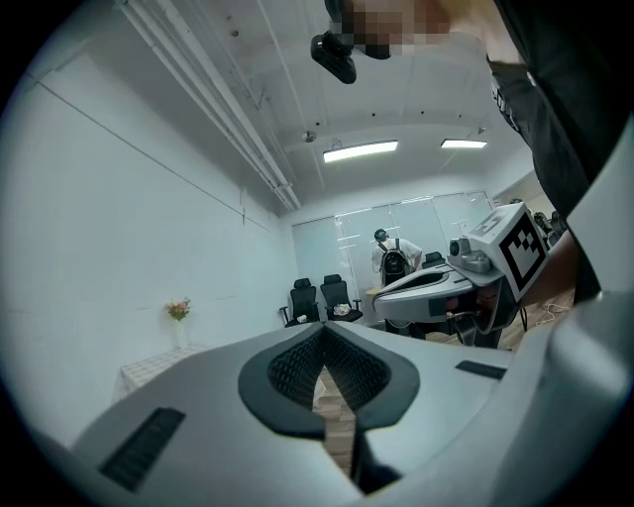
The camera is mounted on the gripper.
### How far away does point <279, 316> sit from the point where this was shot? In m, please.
2.17 meters

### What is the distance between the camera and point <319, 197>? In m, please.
2.87 meters

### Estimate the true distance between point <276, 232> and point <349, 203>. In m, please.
1.47 meters

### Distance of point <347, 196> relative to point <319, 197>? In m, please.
0.54 meters

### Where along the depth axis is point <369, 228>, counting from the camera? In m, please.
2.66 meters

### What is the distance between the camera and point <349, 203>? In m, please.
2.76 meters

